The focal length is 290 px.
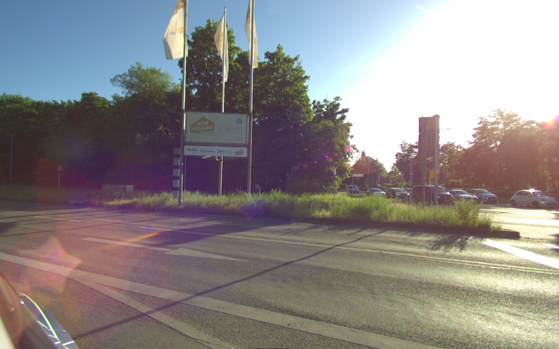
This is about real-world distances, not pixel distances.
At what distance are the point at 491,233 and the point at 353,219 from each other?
3757 mm

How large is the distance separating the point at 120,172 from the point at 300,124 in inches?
956

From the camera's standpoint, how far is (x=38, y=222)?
10162mm

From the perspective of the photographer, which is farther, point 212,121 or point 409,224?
point 212,121

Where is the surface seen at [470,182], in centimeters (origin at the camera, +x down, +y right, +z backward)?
(232, 5365, -7977)

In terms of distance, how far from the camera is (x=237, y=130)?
1410 cm

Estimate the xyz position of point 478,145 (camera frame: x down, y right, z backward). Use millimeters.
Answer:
(-6747, 50514, -72188)

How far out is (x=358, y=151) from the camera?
35960mm

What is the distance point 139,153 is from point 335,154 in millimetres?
24604

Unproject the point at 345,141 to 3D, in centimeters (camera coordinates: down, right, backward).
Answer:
(-387, 869, -3610)

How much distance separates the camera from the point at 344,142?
33.8 m

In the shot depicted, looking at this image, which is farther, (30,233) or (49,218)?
(49,218)

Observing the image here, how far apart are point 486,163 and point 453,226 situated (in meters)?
74.8

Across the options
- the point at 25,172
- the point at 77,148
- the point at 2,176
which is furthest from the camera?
the point at 25,172

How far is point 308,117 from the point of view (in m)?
31.1

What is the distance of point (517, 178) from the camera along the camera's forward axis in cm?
6628

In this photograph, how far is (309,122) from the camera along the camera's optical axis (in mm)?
36355

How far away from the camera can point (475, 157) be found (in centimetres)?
7367

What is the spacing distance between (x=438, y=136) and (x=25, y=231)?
87.1 feet

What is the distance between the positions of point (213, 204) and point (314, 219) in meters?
4.90

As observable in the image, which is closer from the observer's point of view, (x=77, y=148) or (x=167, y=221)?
(x=167, y=221)

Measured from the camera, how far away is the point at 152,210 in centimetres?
1341

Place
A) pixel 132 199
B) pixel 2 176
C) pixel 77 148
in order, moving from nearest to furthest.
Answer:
pixel 132 199 → pixel 77 148 → pixel 2 176
